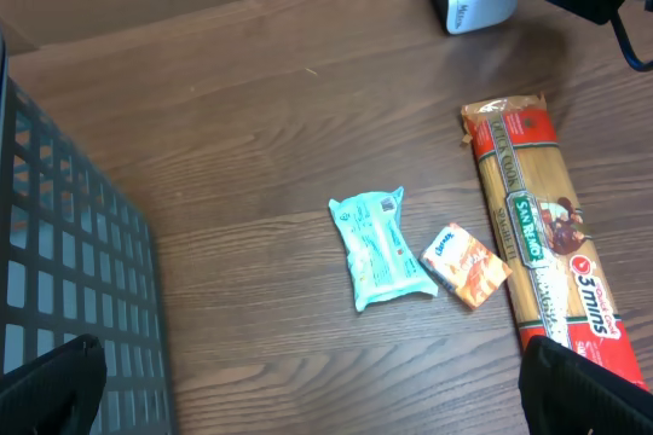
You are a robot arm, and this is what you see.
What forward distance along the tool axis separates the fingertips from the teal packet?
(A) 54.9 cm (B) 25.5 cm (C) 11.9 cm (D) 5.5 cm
B
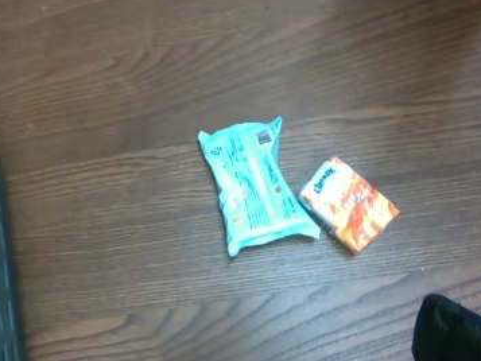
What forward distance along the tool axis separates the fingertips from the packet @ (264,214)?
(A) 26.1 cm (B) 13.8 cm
A
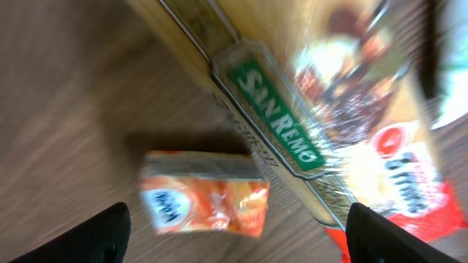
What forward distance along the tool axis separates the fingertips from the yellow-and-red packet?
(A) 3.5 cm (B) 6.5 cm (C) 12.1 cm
A
